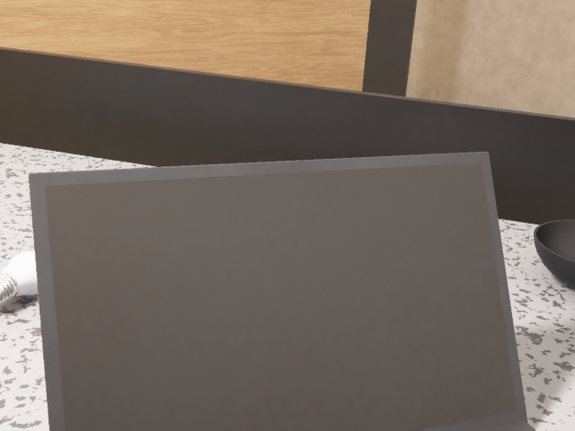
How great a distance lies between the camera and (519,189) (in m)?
1.158

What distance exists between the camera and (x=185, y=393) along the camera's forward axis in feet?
1.642

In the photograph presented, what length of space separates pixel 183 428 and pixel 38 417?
5.61 inches

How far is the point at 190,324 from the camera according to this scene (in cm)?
50.8

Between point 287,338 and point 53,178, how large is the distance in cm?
18.6

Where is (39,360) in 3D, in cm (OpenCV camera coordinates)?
(-20.6, 12.1, 64.8)

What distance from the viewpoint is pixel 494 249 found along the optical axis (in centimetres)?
59.7

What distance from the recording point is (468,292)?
22.95 inches

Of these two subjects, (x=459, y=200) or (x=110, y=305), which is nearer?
(x=110, y=305)

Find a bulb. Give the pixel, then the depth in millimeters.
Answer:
(10,281), 718 millimeters

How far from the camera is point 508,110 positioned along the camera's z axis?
1.134 m

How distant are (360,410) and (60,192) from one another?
0.826 ft

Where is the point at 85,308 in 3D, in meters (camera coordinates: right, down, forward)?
(-0.126, 0.058, 0.487)

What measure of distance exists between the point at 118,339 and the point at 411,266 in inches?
8.60

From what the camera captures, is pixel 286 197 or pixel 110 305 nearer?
pixel 110 305

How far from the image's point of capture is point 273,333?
52.6 centimetres

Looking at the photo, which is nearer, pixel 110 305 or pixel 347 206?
pixel 110 305

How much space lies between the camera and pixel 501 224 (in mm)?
1020
